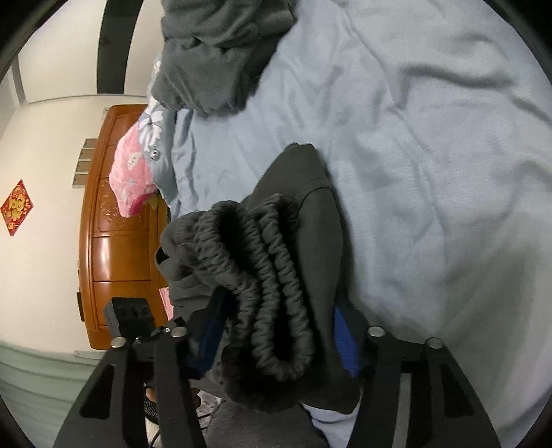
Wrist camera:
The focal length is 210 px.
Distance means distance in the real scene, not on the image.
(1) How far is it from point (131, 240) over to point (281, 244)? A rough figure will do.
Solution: Just about 124 cm.
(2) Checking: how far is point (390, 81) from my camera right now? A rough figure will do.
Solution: Roughly 8 cm from the viewpoint.
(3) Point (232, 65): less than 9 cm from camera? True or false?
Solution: False
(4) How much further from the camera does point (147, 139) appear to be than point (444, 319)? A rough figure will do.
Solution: I'd say 43 cm.
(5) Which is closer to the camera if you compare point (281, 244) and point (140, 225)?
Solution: Point (281, 244) is the nearer one.
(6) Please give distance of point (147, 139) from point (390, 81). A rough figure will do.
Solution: 65 cm
